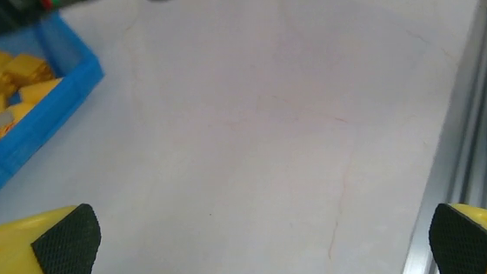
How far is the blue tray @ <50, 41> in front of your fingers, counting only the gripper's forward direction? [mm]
317
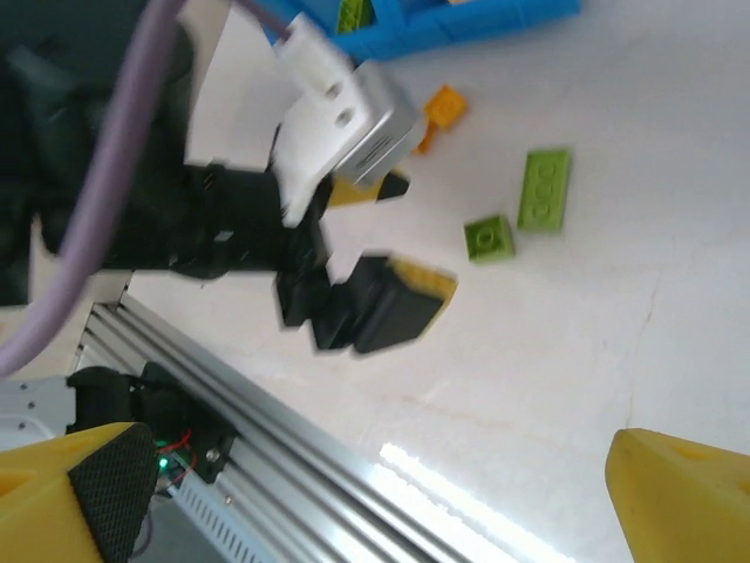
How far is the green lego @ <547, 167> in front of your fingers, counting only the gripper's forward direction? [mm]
292
